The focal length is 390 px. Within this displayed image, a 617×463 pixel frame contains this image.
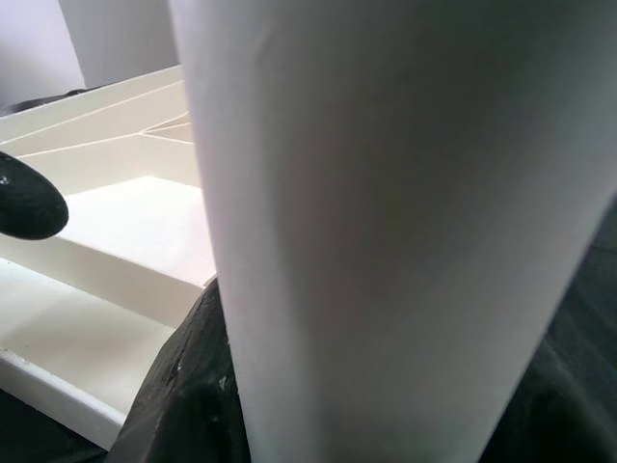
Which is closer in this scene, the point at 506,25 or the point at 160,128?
the point at 506,25

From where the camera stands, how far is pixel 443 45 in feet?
0.129

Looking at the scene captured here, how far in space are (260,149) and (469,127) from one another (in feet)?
0.080

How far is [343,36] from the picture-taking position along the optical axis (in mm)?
41

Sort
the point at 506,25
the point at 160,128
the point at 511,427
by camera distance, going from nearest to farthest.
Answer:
the point at 506,25 < the point at 511,427 < the point at 160,128

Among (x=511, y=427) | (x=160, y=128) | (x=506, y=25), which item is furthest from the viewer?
(x=160, y=128)

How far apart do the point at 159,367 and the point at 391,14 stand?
0.059 meters

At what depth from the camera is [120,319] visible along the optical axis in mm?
178

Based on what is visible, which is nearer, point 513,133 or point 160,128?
point 513,133

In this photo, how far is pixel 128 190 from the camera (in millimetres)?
278

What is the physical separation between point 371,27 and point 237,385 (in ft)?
0.177

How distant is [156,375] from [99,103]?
35.9 cm

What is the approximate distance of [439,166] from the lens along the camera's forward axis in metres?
0.045

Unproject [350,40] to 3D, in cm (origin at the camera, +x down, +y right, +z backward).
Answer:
(-1.9, 0.5, -4.1)

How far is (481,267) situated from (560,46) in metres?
0.027

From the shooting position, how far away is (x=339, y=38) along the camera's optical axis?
0.135ft

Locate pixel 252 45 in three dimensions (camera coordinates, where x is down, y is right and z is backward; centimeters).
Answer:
(-2.0, -0.6, -4.4)

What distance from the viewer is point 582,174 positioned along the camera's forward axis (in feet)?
0.154

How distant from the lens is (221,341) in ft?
0.207

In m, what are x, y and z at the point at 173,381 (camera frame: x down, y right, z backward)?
(0.024, -0.020, -0.059)

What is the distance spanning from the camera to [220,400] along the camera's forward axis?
0.194 feet

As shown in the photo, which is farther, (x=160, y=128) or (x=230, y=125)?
(x=160, y=128)
